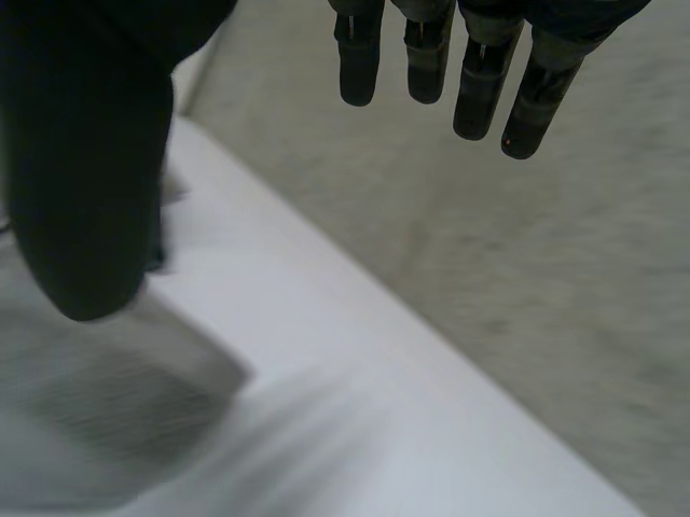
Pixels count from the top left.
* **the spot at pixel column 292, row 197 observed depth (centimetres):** 81.5
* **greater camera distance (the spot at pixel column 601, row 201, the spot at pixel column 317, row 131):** spot at pixel column 317, row 131
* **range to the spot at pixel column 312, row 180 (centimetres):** 79.2
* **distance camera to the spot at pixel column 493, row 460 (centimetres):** 46.6
